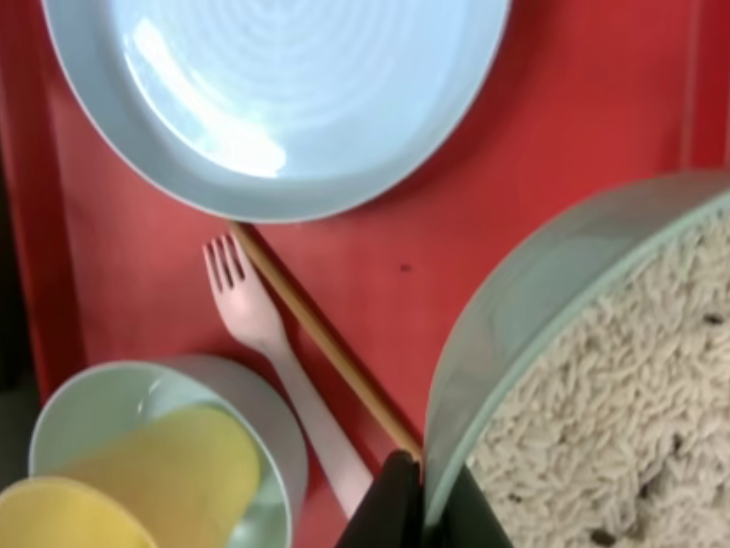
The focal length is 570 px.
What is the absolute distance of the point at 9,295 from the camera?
0.953 ft

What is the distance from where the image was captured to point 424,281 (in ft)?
0.77

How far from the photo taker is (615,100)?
0.20 metres

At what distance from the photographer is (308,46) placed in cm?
22.5

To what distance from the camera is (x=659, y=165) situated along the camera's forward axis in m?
0.20

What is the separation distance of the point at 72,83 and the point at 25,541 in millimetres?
171

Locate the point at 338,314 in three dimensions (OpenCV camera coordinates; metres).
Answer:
(-0.011, 0.017, 0.248)

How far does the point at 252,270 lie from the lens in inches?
9.80

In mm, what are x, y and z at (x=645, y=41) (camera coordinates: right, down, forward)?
(100, -84, 193)

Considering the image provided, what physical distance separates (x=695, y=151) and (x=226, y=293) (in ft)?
0.64

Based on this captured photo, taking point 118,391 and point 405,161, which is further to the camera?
point 118,391

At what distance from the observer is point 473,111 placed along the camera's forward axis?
21.5cm

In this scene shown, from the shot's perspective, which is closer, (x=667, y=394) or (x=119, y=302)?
(x=667, y=394)

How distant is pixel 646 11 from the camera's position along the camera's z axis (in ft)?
0.62

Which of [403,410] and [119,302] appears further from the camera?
[119,302]

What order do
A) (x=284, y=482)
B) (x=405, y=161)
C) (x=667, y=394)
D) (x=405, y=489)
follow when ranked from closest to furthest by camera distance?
(x=405, y=489) < (x=667, y=394) < (x=405, y=161) < (x=284, y=482)

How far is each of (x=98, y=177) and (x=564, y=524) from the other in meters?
0.24

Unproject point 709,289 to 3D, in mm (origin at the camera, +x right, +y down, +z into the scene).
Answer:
(82, 4, 128)

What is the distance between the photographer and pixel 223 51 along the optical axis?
0.773 ft

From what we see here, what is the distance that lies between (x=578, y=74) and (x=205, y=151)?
15.4 centimetres

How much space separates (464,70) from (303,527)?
0.721 ft

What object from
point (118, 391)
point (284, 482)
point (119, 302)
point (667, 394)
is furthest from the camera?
point (119, 302)

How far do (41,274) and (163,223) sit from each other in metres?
0.07
